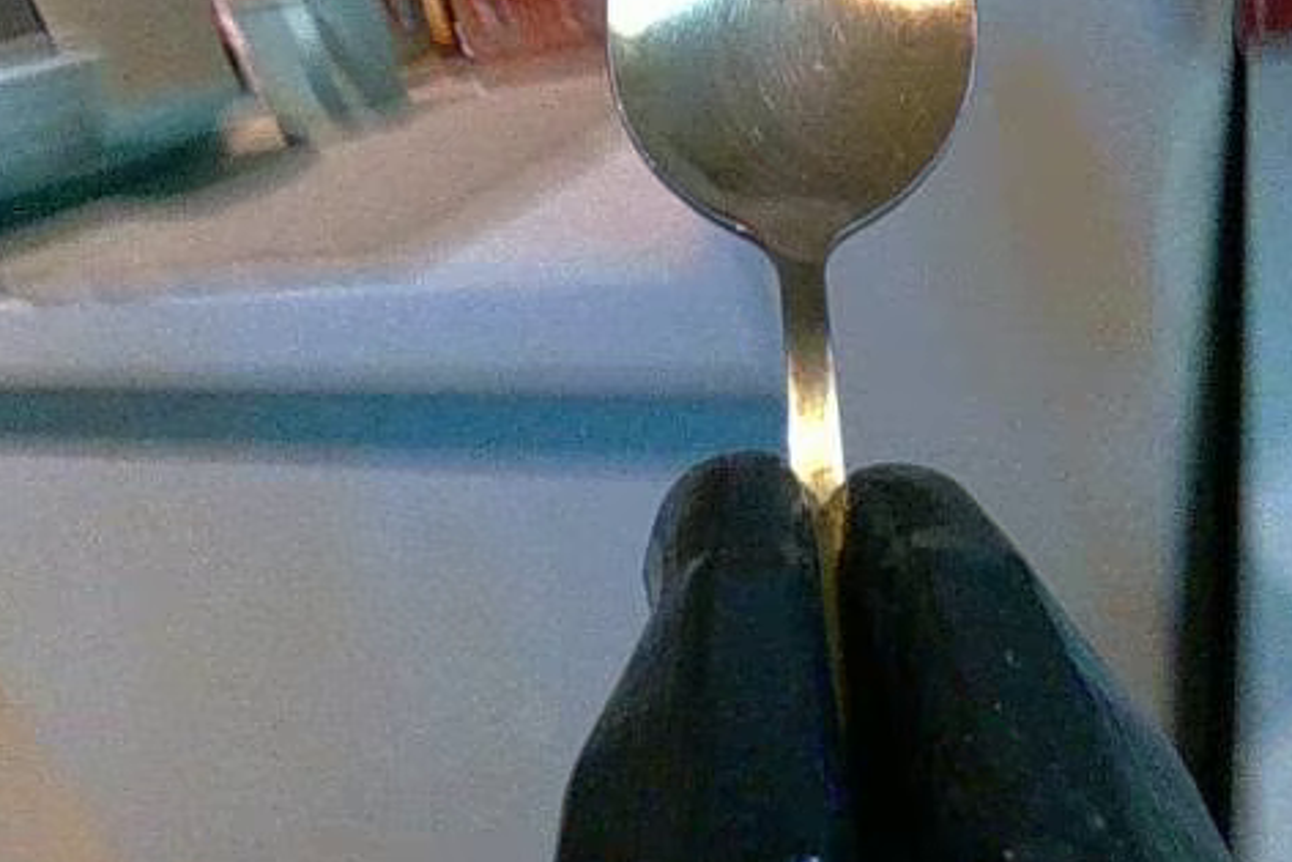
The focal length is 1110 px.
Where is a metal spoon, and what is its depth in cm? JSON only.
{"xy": [789, 1], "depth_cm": 11.7}
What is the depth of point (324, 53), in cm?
57.5
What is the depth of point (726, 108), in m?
0.12
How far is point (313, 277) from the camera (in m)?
0.32
